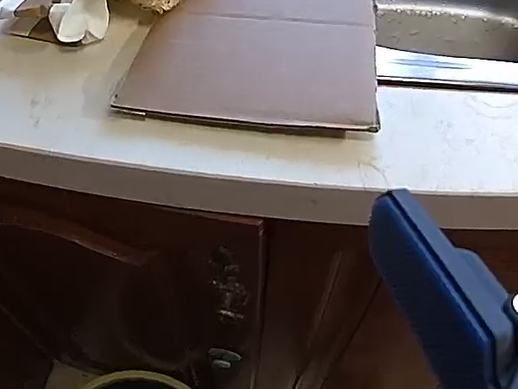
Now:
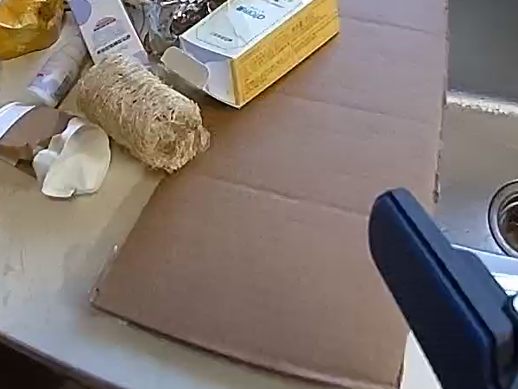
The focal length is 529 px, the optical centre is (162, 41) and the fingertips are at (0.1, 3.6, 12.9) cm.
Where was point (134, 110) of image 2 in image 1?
out of view
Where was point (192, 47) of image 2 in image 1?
out of view
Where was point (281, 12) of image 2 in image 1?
out of view
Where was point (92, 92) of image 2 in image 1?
out of view
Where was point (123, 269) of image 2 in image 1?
[135, 77]
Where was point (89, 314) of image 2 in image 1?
[111, 118]
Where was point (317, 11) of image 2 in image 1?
out of view
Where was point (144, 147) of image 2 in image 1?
out of view
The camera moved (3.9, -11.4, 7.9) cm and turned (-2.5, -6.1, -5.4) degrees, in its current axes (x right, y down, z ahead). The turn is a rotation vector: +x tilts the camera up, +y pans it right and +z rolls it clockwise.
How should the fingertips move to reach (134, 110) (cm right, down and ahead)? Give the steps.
Same point in image 1: out of view, so can't triangulate
Depth ≈ 29.5 cm
Right of the camera = (x - centre x) × depth / focal length = (134 - 162) × 29.5 / 529 = -1.6 cm
Down from the camera = (y - centre y) × depth / focal length = (110 - 41) × 29.5 / 529 = 3.8 cm
Offset = (right, down, depth) - fingertips = (-1.6, 3.8, 29.5) - (0.1, 3.6, 12.9) = (-1.7, 0.2, 16.6) cm
Would closing now pinch that exact spot? no
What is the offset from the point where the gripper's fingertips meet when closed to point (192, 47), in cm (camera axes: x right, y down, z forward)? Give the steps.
Same point in image 1: out of view, so can't triangulate
Depth ≈ 34.6 cm
Right of the camera = (x - centre x) × depth / focal length = (192 - 162) × 34.6 / 529 = 2.0 cm
Down from the camera = (y - centre y) × depth / focal length = (47 - 41) × 34.6 / 529 = 0.4 cm
Offset = (right, down, depth) - fingertips = (2.0, 0.4, 34.6) - (0.1, 3.6, 12.9) = (1.9, -3.2, 21.7) cm
Would closing now pinch that exact spot? no
